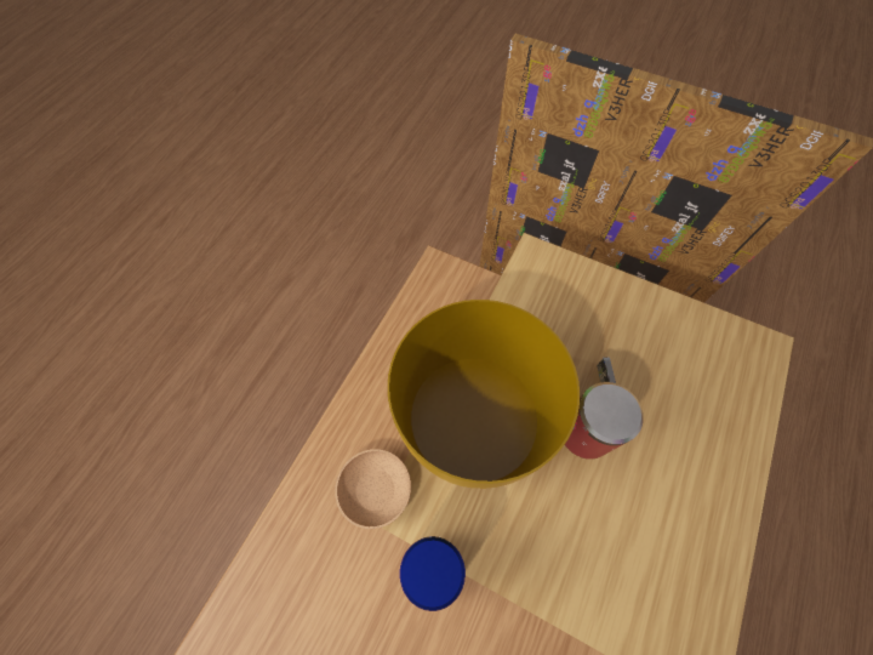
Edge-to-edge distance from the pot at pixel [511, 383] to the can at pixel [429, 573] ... 5.6 centimeters
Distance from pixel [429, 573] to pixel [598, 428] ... 24.2 centimeters
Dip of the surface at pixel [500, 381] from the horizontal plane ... 0°
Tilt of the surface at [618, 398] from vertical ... 90°
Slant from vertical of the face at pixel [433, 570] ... 90°
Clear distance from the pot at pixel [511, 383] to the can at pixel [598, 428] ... 1.4 centimeters
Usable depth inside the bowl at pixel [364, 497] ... 2.4 centimeters
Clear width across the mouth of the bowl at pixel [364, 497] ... 9.1 centimeters
